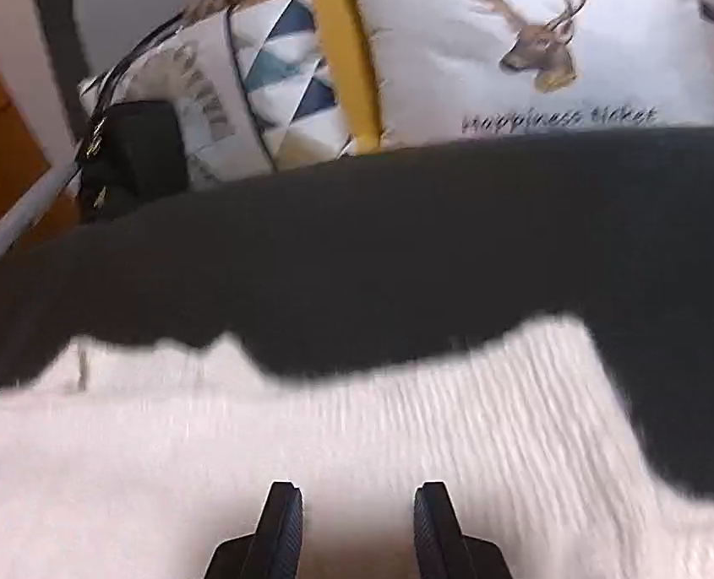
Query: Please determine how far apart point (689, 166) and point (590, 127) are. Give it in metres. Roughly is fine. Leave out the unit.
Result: 0.42
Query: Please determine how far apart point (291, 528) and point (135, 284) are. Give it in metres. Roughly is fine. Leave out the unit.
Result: 0.30
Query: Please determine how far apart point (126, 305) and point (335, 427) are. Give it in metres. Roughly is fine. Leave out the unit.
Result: 0.22
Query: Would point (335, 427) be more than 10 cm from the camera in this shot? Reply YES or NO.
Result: YES
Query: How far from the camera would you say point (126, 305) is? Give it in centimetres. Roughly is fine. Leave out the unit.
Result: 33
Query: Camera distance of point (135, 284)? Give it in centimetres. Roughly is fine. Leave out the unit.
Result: 35
